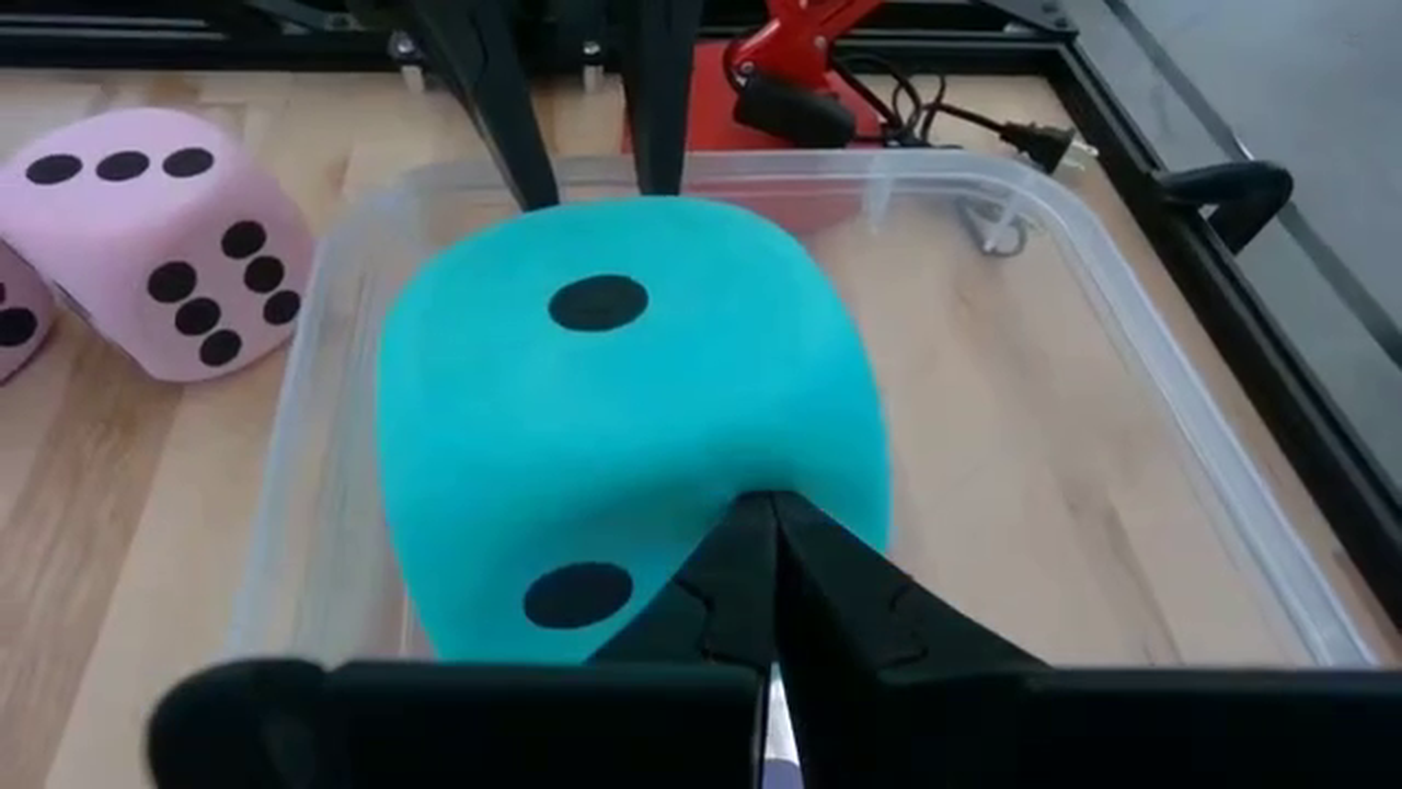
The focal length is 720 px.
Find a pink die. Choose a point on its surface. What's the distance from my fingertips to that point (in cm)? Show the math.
Where the fingertips would meet: at (772, 518), depth ≈ 10.9 cm
Pink die: at (147, 218), depth ≈ 24.7 cm
Forward = object depth − fingertip depth = 24.7 − 10.9 = 13.8 cm
Right of the fingertips ≈ -20.4 cm
Down from the fingertips ≈ -8.1 cm
Straight-line distance = √(forward² + right² + down²) = √(13.8² + (-20.4)² + (-8.1)²) = 25.9 cm
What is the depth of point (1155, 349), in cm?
16.4
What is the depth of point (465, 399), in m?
0.109
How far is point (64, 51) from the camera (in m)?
0.405
